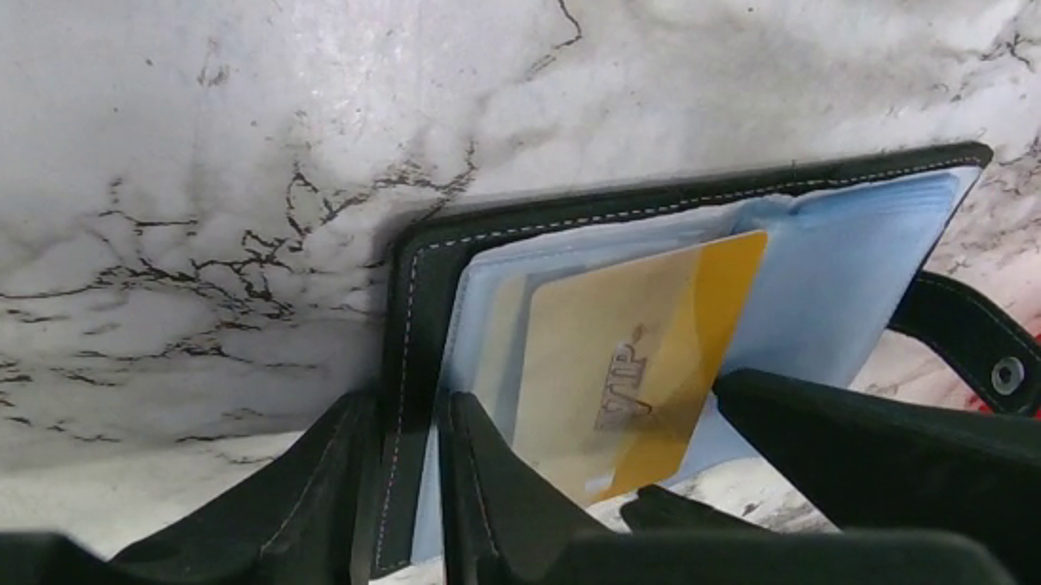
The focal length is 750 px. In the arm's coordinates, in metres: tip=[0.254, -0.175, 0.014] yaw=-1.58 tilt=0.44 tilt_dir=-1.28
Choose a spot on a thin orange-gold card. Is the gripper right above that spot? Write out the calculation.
Thin orange-gold card: at (629, 337)
Where the gripper would land: (405, 407)
Offset right in the picture ≈ 0.050 m
Offset up in the picture ≈ 0.002 m
Picture right, in the arm's axes = (cos(yaw), sin(yaw)) = (cos(-1.58), sin(-1.58)) = (-0.009, -1.000)
Picture up, in the arm's axes = (-sin(yaw), cos(yaw)) = (1.000, -0.009)
Move = offset right × picture right + offset up × picture up = 0.050 × (-0.009, -1.000) + 0.002 × (1.000, -0.009) = (0.002, -0.050) m
New position = tip + move = (0.254, -0.175) + (0.002, -0.050) = (0.256, -0.225) m
Distance to move = √(0.002² + (-0.050)²) = 0.050 m
Lined up (within 0.02 m)? 0.050 ≥ 0.02, so no
